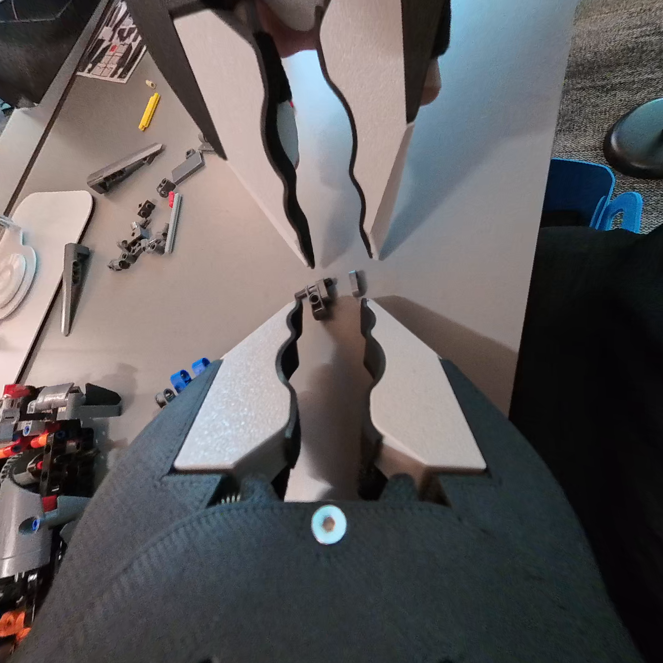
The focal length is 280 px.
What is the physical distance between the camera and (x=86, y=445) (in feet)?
0.648

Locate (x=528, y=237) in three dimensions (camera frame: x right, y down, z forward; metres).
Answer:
(0.094, -0.045, 0.133)

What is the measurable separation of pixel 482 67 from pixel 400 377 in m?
0.200

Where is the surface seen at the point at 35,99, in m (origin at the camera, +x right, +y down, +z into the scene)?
(-0.453, -0.354, 0.425)

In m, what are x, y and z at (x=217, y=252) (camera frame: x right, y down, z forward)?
(-0.085, -0.059, 0.208)

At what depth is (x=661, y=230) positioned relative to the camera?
0.151m

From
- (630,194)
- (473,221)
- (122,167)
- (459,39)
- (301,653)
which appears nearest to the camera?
(301,653)

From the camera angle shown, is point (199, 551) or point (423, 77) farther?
point (423, 77)

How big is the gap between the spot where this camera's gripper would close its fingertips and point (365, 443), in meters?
0.090

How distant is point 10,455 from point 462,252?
1.084ft

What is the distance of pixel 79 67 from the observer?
400 mm

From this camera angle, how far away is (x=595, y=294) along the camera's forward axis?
14.0 centimetres

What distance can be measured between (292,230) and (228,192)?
121 millimetres

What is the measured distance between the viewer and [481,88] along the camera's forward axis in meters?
0.162

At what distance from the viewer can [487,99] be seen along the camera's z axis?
159 mm

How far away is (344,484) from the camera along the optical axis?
0.136 meters

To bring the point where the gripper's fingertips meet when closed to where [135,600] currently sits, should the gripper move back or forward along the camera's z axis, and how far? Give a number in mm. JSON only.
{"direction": "back", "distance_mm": 111}

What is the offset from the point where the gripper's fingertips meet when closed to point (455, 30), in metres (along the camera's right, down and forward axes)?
(0.080, -0.177, 0.026)

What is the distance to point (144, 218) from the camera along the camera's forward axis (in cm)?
24.7

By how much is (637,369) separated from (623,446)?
34 mm

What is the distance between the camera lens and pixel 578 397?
4.64 inches

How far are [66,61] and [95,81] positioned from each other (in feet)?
0.481

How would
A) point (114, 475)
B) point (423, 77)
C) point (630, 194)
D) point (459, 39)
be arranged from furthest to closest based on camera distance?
point (630, 194) > point (459, 39) > point (423, 77) > point (114, 475)

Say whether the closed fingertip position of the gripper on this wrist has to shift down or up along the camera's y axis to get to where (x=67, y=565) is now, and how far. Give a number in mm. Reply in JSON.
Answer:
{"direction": "down", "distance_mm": 56}

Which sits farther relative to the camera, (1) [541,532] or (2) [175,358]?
(2) [175,358]

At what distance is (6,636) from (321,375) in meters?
0.233

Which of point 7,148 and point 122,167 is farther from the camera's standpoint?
point 7,148
